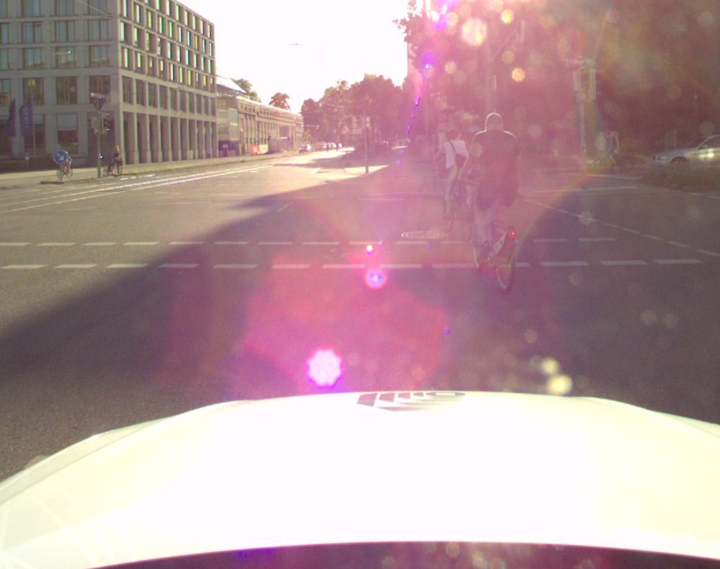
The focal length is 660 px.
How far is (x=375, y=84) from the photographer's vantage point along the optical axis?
212 ft

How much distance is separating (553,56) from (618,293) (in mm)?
29360

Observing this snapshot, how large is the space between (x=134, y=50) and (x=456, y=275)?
79.2m

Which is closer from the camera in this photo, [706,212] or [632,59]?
[706,212]

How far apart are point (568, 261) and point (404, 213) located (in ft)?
18.7

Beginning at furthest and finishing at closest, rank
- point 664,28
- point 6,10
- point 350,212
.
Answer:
point 6,10, point 664,28, point 350,212

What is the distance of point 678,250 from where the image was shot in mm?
8624

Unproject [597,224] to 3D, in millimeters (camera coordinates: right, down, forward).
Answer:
(4092, -1007, 11078)

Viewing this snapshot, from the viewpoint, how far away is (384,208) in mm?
14572

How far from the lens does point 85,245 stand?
10.4m

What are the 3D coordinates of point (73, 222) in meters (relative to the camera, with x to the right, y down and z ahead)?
(-5.69, -1.31, 13.75)

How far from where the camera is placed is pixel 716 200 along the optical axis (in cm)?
1334

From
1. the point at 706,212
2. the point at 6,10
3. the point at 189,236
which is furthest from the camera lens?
the point at 6,10

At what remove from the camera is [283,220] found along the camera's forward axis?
1304 centimetres

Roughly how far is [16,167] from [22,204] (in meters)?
49.0

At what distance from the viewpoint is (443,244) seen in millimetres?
9711

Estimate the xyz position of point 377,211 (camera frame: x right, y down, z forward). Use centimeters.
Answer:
(41, -152, 1384)

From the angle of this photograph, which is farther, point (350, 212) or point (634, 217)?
point (350, 212)

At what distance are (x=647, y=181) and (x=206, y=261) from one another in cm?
1340

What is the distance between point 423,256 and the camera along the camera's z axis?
29.0ft

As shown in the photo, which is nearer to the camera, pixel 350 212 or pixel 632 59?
pixel 350 212

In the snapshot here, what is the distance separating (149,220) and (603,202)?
948 cm

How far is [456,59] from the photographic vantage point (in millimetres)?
35790
